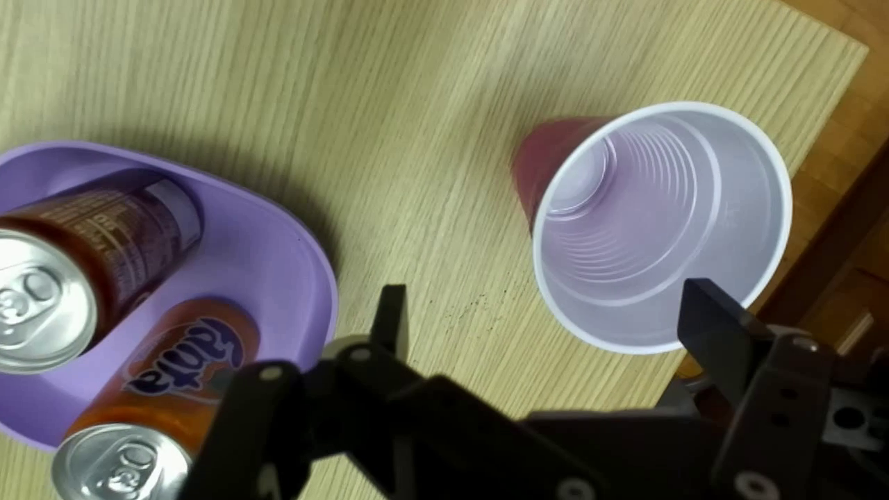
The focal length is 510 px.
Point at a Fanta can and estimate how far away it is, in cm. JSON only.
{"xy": [166, 388], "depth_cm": 21.5}
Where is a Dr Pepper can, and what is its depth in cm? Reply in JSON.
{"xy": [104, 257], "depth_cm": 18.5}
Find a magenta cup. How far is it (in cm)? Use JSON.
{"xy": [653, 229], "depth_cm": 23.6}
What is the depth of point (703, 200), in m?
0.214
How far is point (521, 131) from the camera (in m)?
0.280
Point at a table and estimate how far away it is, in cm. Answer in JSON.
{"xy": [430, 208], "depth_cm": 29.1}
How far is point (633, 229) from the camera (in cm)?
24.6
